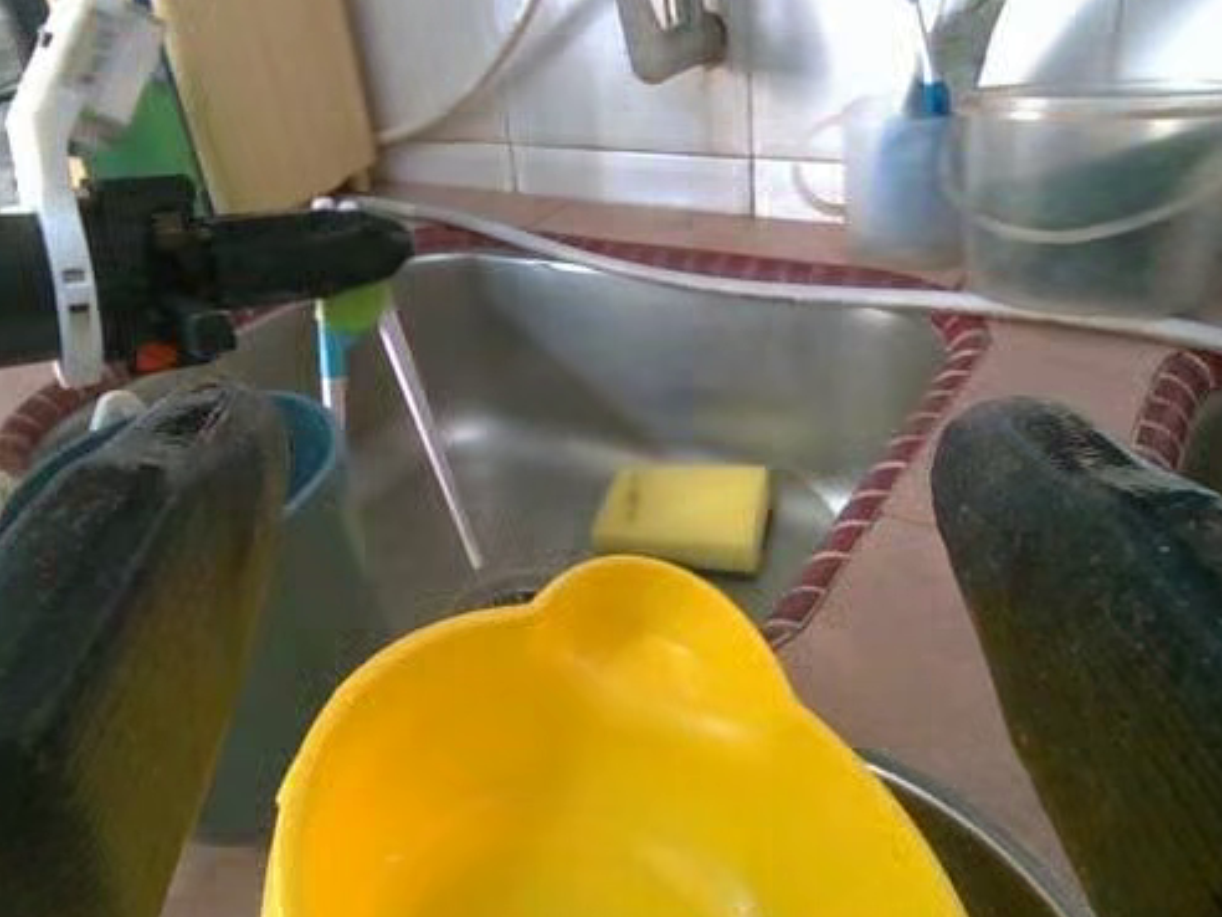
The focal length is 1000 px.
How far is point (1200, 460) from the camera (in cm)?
40.3
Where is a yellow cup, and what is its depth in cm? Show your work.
Pixel: (609, 813)
Edge pixels: (289, 771), (870, 771)
Size in the image = 870 - 289 = 581 px
Actual size ≈ 10.1 cm
Depth = focal length × actual size / size in the image = 1000 × 10.1 / 581 = 17.4 cm
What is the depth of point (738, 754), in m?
0.189
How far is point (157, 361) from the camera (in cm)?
29.8
